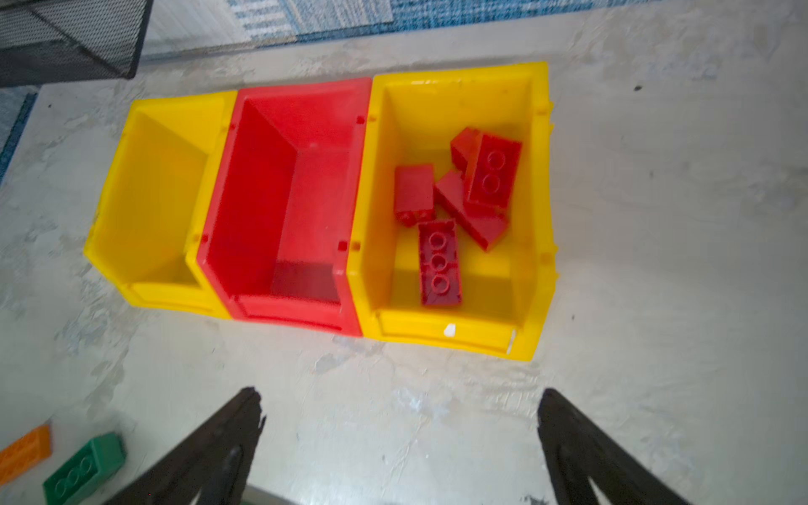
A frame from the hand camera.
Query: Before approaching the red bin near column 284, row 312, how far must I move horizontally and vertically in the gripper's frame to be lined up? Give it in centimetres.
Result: Left: 9.0 cm / down: 5.9 cm
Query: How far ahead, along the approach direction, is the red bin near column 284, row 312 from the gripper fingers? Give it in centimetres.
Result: ~12.3 cm
